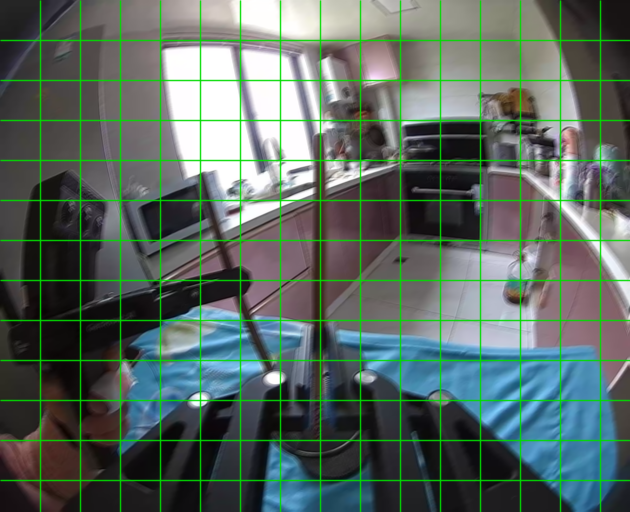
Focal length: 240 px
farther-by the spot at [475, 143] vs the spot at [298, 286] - 0.4 m
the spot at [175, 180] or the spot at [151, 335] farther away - the spot at [175, 180]
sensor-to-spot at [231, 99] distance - 1.4 m
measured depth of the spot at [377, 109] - 2.2 m
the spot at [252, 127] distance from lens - 1.6 m
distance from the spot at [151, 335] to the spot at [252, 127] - 1.7 m
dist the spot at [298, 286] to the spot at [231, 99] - 1.5 m
